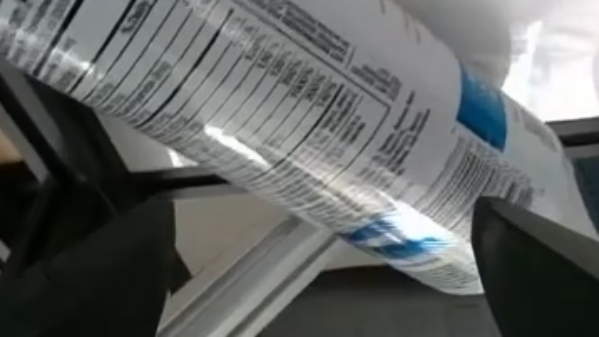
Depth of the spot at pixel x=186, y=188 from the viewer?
0.205 meters
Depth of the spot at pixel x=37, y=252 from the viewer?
0.171 meters
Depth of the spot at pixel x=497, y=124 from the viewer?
0.128 meters
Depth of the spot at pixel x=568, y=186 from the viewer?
0.141 meters
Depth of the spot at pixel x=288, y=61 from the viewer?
0.100 meters
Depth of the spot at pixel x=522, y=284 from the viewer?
0.091 meters
